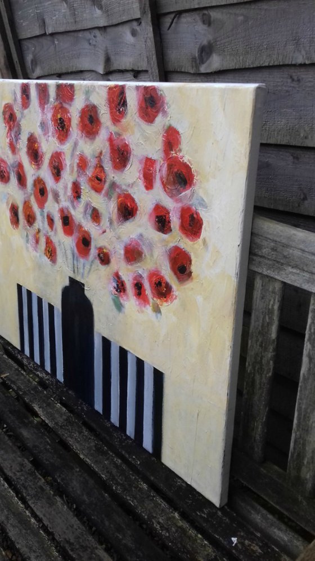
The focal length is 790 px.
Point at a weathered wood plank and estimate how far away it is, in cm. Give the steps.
Location: (259, 365)
Opposite edges: (251, 456), (268, 277)
Apparent size = sqrt((268 - 251)^2 + (456 - 277)^2) = 180 px
True size: about 31.0 cm
Distance from the camera = focal length * true size / apparent size = 790 * 31.0 / 180 = 136.1 cm
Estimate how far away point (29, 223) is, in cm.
168.3
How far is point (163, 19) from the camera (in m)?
1.572
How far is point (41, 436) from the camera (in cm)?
153.9
